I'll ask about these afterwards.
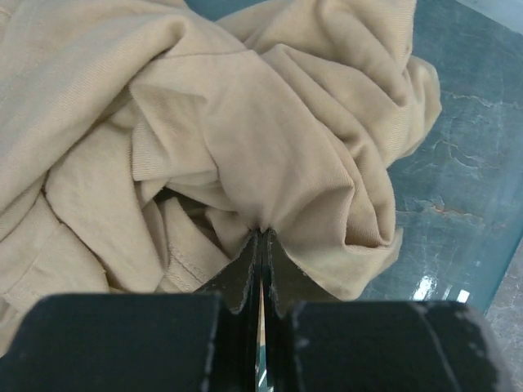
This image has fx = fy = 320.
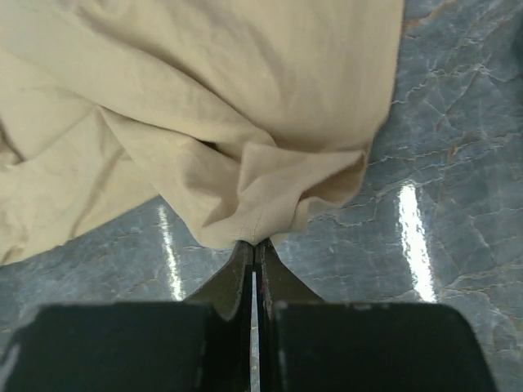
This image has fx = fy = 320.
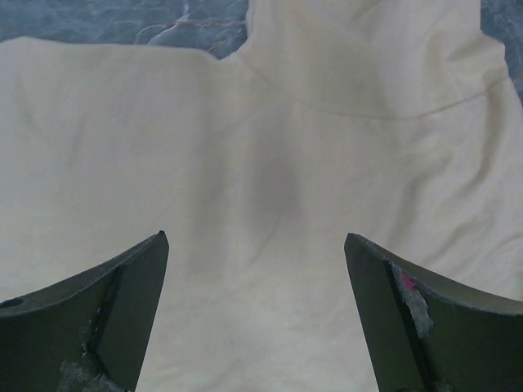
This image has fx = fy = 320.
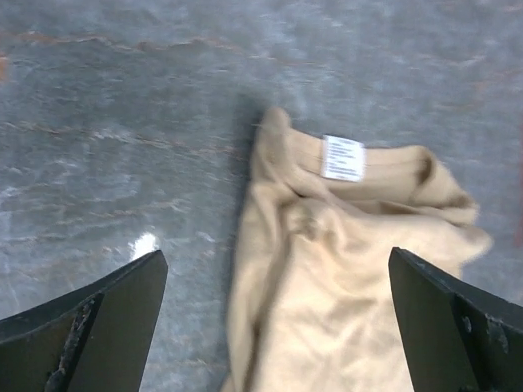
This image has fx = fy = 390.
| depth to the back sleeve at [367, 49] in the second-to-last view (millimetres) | 222 |
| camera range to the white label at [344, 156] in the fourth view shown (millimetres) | 289 |
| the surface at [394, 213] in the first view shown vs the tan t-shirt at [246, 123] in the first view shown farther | surface at [394, 213] in the first view shown |
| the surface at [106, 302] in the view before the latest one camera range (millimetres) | 91 |
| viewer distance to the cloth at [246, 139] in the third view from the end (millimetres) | 232 |
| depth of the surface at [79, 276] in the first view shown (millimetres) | 123 |
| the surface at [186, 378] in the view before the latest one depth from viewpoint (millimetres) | 216 |
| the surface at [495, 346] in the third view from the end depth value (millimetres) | 210 |
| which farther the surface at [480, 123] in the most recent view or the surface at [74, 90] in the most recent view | surface at [480, 123] in the most recent view |
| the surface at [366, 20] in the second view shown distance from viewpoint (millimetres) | 213 |
